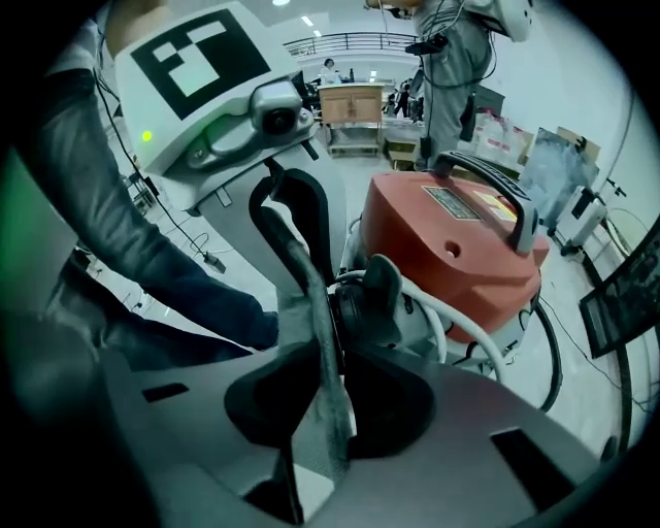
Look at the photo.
Camera-wise, pixel column 430, row 191 or pixel column 403, row 232, which is closer?
Pixel column 403, row 232, by the look of it.
From where the camera stands, is pixel column 343, row 162 or pixel column 460, row 283 closer?
Pixel column 460, row 283.
What distance is there between pixel column 266, row 303 and pixel column 403, row 232?
Close to 25 inches.
If you measured from the camera, would pixel column 201, row 222 or pixel column 397, row 233 be closer?
Pixel column 397, row 233 is in front.
What's the depth of pixel column 266, row 303 in this frame?
24 inches from the camera.
How much is the distance from pixel column 397, row 233 to pixel column 201, row 222?
Around 61 inches, point to point.
